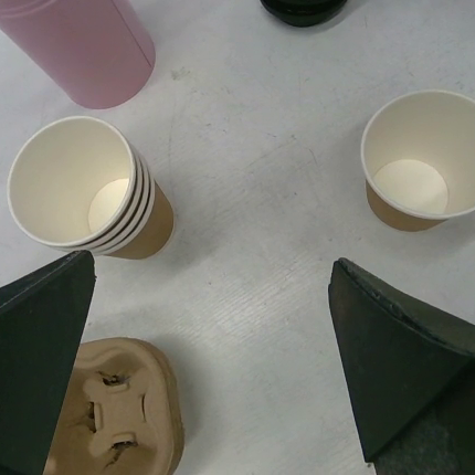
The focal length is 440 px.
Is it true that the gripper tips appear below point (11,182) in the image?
yes

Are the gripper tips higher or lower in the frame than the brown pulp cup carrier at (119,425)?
higher

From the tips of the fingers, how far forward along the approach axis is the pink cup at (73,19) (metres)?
0.240

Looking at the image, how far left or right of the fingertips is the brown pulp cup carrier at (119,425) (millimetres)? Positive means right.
-74

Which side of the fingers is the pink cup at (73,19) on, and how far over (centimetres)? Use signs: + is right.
-11.4

